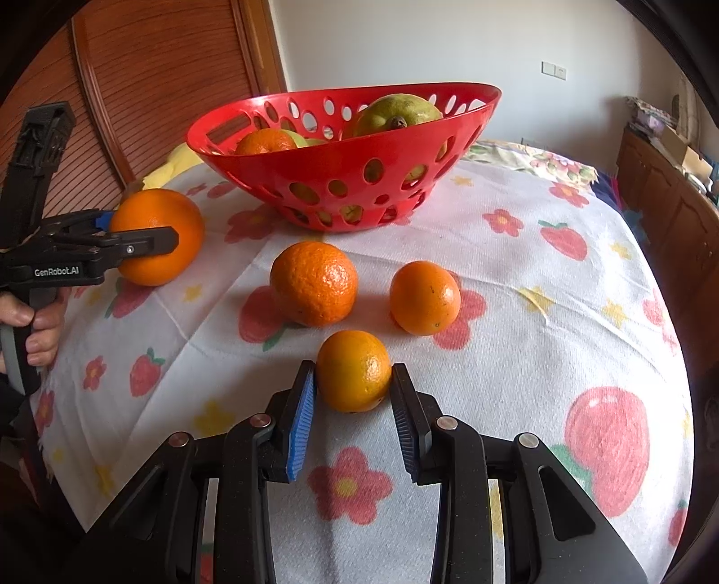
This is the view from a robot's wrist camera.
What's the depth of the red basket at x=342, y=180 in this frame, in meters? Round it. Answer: 0.13 meters
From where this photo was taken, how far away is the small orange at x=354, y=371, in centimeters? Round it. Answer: 10 centimeters
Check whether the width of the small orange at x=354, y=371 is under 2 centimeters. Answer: No
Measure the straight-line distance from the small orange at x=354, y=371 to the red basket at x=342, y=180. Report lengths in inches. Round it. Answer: 4 inches
